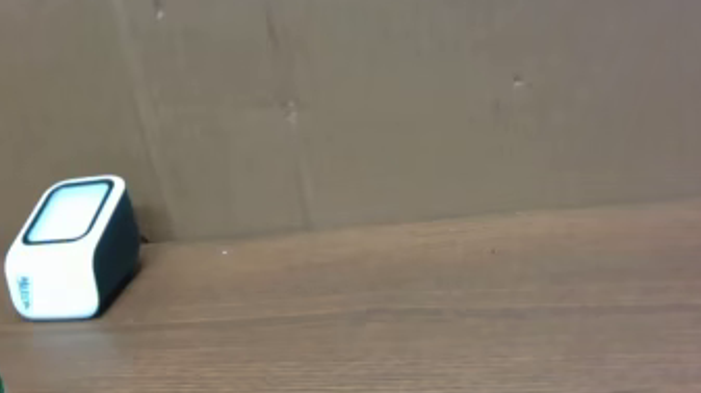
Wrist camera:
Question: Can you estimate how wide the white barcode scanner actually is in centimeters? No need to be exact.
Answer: The white barcode scanner is roughly 12 cm across.

